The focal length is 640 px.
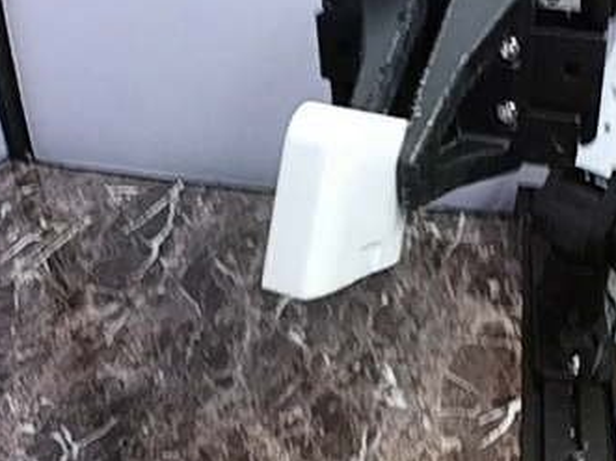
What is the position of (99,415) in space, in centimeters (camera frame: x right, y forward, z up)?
(-16.8, 48.8, -15.3)

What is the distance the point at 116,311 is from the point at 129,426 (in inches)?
5.64

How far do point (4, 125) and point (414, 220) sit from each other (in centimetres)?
62.9

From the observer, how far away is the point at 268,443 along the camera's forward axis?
1.534 ft

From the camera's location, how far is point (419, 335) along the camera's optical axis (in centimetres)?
55.6

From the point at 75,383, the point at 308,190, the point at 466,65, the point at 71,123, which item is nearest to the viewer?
the point at 308,190

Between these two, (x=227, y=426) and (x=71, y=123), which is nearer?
(x=227, y=426)

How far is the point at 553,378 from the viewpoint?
1.627 feet

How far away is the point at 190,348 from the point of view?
551 millimetres

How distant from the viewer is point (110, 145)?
895 millimetres

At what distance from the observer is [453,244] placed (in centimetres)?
66.1

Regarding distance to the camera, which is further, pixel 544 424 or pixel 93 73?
pixel 93 73

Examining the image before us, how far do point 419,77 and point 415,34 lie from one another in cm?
1.6

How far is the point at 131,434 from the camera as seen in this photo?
0.475 m

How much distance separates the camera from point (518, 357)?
0.524 metres

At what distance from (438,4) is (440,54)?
0.137 ft

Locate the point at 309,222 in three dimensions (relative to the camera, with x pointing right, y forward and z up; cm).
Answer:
(0.0, 11.7, 0.2)

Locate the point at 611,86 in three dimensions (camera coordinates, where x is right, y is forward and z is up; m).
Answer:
(0.244, 0.463, 0.111)

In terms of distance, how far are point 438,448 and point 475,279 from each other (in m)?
0.209

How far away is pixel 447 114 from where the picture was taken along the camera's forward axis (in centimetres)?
15.3

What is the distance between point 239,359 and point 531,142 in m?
0.393

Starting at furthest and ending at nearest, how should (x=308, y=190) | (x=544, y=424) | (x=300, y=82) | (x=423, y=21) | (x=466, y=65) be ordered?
(x=300, y=82) > (x=544, y=424) > (x=423, y=21) > (x=466, y=65) > (x=308, y=190)

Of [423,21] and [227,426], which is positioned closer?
[423,21]
